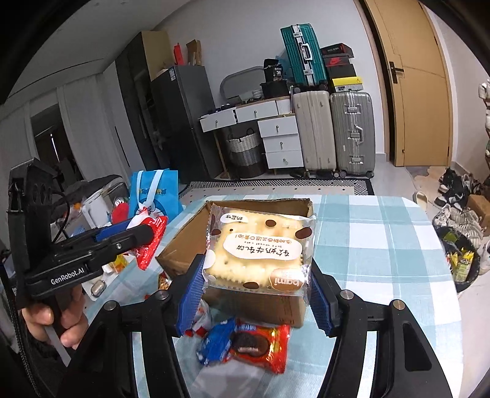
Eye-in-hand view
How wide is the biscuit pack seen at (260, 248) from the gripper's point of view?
around 6.5 centimeters
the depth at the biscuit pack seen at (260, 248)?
around 11.0 centimeters
